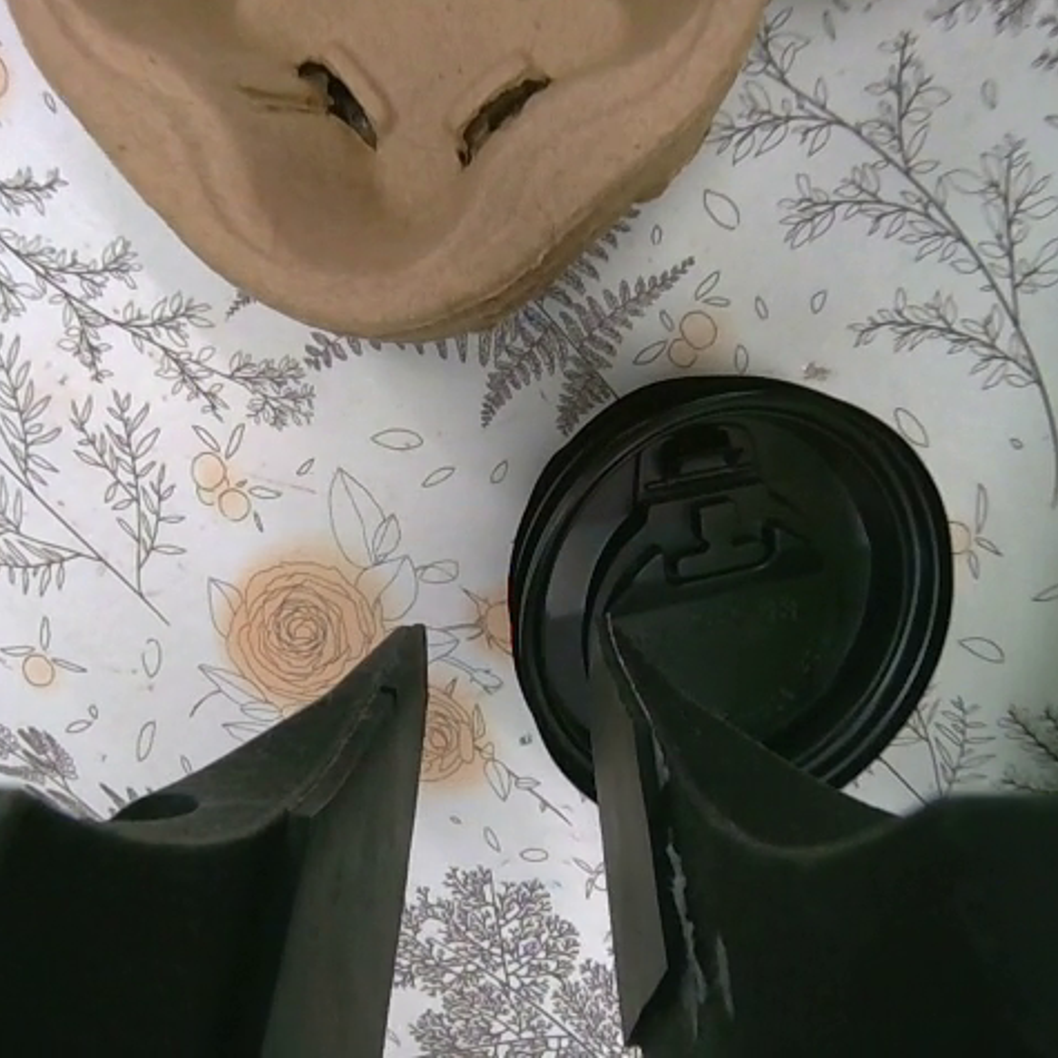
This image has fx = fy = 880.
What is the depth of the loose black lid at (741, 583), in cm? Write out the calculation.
Actual span ≈ 9.4 cm
Edge pixels: (511, 596), (951, 572)
Span in the image = √((951 - 511)² + (596 - 572)²) = 441 px
Depth = focal length × actual span / span in the image = 880 × 9.4 / 441 = 18.8 cm
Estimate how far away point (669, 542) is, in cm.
18.4
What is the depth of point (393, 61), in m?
0.17
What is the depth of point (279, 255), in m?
0.14
